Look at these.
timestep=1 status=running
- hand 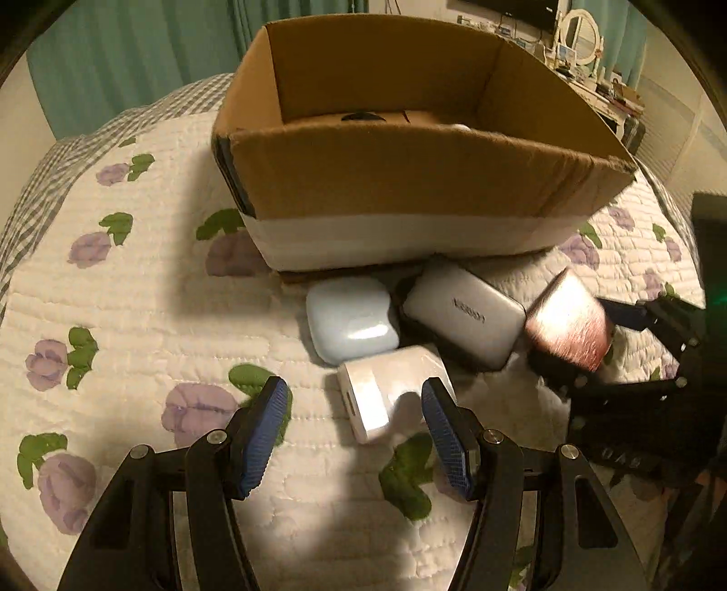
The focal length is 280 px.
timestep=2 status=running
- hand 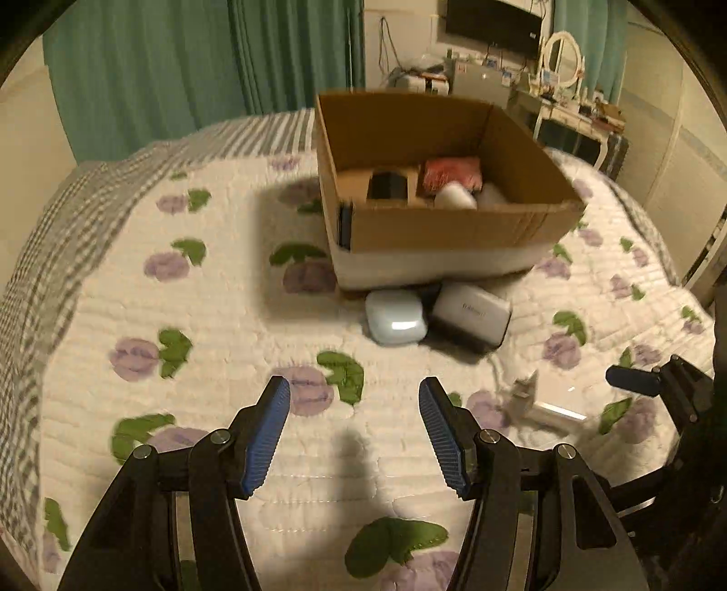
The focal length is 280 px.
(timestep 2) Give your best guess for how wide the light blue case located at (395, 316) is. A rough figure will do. 45 millimeters
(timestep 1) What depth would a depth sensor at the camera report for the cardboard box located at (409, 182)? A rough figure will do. 90 millimeters
